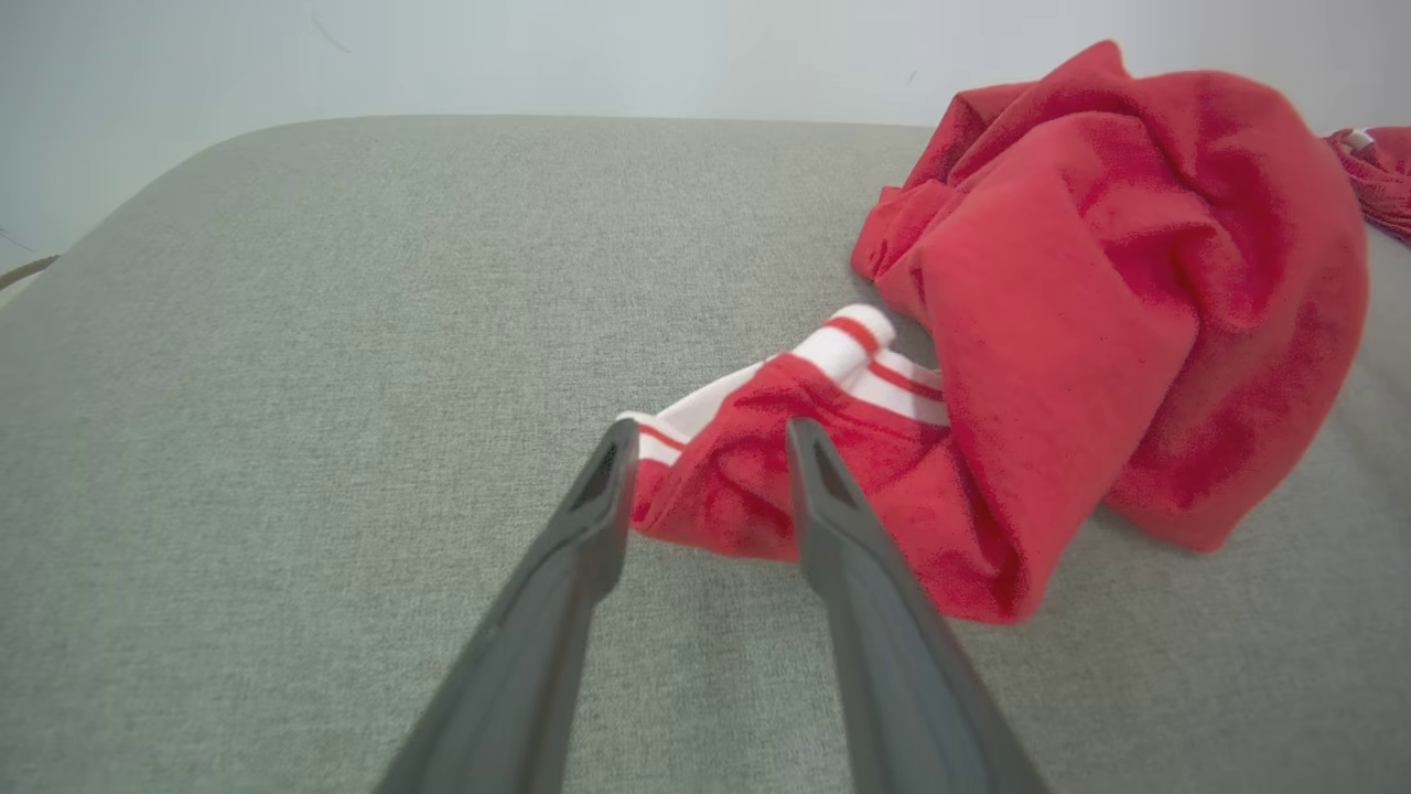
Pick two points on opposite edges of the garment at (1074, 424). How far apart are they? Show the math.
True span: about 16.8 cm
Edge pixels: (865, 221), (1204, 550)
Span in pixels = sqrt((1204 - 865)^2 + (550 - 221)^2) = 472 px
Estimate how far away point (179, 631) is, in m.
0.136
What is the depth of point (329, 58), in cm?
47.6
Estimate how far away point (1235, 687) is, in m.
0.146
